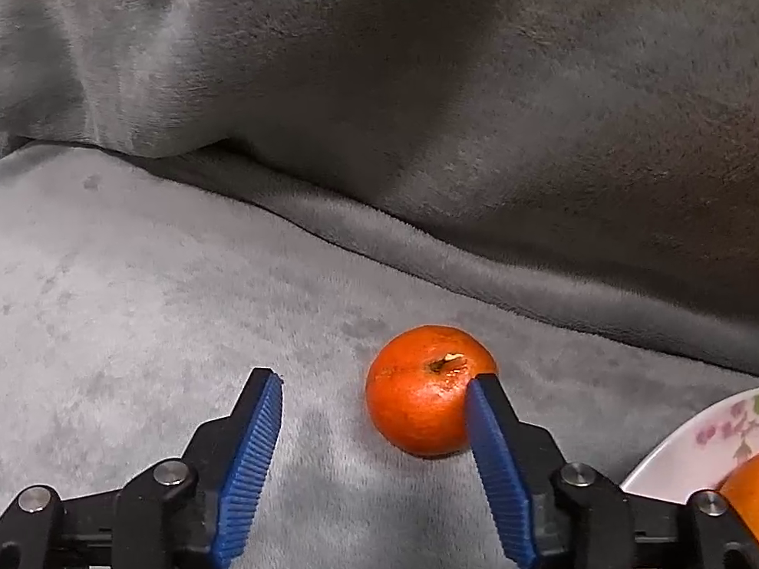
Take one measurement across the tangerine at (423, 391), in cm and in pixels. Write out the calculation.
Actual size ≈ 3.9 cm
Edges: (400, 448), (450, 327)
Size in pixels = √((450 - 400)² + (448 - 327)²) = 131 px
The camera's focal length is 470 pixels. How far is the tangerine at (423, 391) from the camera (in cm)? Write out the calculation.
Depth = focal length · actual size / size in pixels = 470 · 3.9 / 131 = 14.0 cm
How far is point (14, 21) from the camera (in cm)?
19.3
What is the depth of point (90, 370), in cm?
17.0
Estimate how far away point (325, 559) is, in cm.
12.6
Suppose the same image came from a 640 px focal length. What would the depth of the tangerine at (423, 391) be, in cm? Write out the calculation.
Depth = focal length · actual size / size in pixels = 640 · 3.9 / 131 = 19.1 cm
